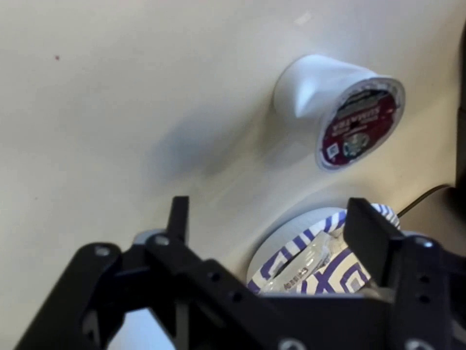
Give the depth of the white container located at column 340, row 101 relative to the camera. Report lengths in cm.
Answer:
15.6 centimetres
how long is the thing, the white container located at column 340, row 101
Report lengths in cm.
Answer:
6.0 centimetres
